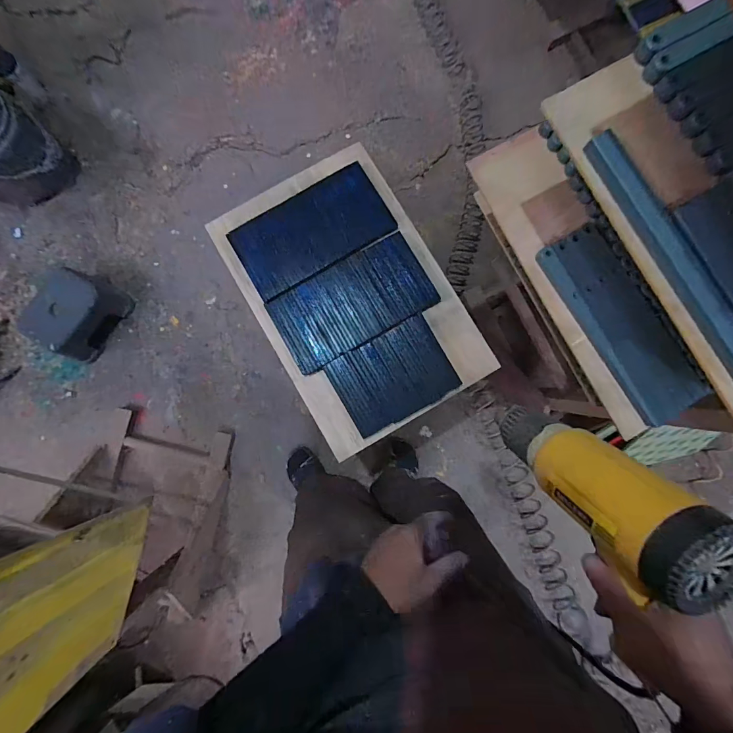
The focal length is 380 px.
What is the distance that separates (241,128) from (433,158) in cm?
72.9

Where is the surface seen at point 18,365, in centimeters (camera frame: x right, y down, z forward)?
(-129.6, -0.4, 139.9)

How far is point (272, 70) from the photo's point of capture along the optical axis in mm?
1448

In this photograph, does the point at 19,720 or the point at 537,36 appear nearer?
the point at 19,720

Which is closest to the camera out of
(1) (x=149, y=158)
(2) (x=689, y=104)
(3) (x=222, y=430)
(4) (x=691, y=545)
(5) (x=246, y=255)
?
(4) (x=691, y=545)

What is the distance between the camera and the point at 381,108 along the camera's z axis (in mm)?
1508

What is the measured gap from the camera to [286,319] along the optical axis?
82.4cm

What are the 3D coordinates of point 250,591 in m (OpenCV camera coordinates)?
(-0.403, 0.783, 1.304)

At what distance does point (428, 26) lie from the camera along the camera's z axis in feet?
4.626

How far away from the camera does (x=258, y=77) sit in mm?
1427

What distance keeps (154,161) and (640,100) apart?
1.654m

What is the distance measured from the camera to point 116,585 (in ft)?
2.426

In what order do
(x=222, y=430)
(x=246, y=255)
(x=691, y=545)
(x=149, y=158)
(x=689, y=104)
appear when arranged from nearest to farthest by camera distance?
(x=691, y=545), (x=689, y=104), (x=246, y=255), (x=222, y=430), (x=149, y=158)

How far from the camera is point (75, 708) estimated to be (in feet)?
3.372

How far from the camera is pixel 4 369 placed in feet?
4.530

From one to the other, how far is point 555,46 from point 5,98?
198.9cm

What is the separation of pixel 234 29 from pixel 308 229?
1.236 meters

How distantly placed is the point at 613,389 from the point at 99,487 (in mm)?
1476

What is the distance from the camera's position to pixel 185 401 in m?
1.368

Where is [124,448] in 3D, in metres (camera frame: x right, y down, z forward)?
(-0.847, 0.287, 1.316)

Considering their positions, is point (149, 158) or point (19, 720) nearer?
point (19, 720)

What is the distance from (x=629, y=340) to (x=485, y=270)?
2.952ft

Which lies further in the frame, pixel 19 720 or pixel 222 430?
pixel 222 430
